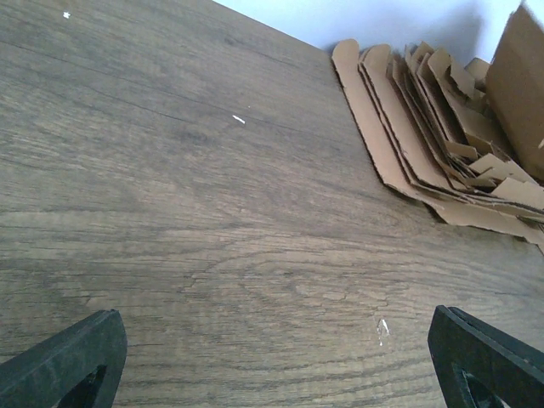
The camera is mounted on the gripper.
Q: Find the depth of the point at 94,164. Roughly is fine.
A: Around 9 in.
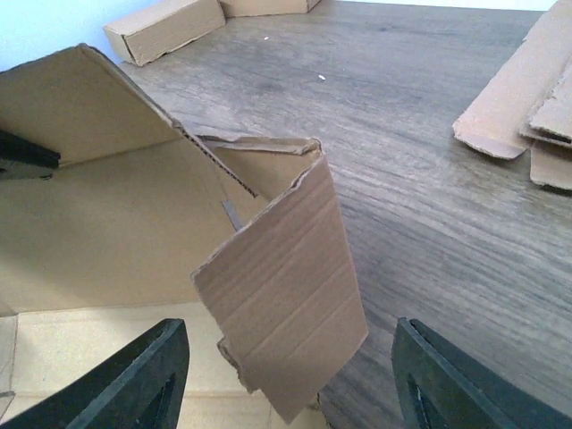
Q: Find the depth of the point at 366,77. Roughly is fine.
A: Around 16 in.
